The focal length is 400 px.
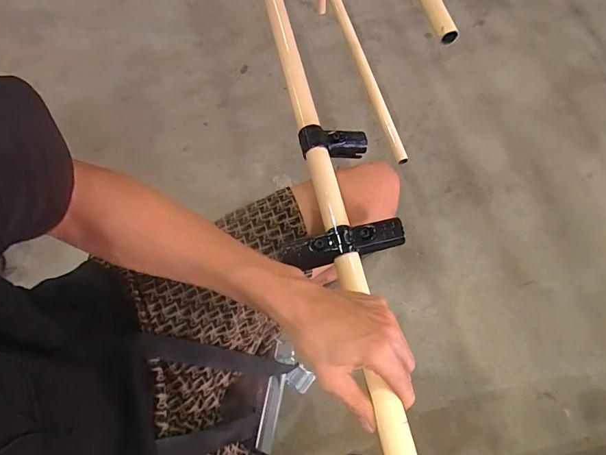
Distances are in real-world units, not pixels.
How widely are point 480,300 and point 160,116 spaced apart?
37.39 inches

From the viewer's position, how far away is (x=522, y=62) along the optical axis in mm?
1127

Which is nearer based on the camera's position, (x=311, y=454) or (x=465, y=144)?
(x=311, y=454)

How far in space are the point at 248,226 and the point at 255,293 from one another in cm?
12.8

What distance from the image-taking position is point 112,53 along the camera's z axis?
1143 millimetres

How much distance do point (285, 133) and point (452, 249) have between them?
0.52 m

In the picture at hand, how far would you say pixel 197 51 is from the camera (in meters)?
1.13

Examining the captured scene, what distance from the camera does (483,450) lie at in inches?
31.59

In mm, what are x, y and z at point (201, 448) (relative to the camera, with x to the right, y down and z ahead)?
(-99, 220, 409)

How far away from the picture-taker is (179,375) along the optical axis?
439mm

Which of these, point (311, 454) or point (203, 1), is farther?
point (203, 1)

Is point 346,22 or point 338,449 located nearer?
point 338,449

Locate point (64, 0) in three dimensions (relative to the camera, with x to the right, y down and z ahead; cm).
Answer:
(-66.1, -63.4, 118.4)

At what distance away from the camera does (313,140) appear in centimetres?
48.1

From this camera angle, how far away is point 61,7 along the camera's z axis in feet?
3.88

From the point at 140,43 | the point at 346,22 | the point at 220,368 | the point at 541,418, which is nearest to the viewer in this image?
the point at 220,368

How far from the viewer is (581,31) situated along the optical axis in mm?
1180

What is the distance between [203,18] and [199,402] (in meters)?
1.06

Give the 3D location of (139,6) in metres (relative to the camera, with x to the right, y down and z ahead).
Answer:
(-0.447, -0.609, 1.150)

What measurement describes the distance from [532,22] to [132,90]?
1.21m

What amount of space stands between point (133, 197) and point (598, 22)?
4.889 feet

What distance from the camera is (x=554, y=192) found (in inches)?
38.14

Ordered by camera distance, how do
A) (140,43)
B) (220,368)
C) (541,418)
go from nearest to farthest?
(220,368) < (541,418) < (140,43)
